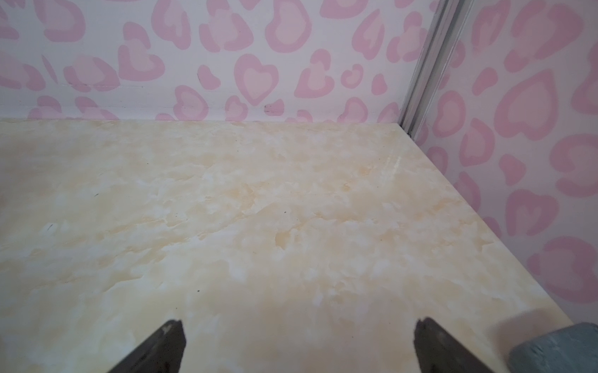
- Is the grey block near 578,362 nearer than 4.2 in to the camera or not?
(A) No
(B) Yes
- A
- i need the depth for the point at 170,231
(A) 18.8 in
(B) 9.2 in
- B
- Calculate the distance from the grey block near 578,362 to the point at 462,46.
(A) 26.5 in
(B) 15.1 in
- B
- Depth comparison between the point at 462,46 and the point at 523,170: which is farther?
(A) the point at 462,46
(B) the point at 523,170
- A
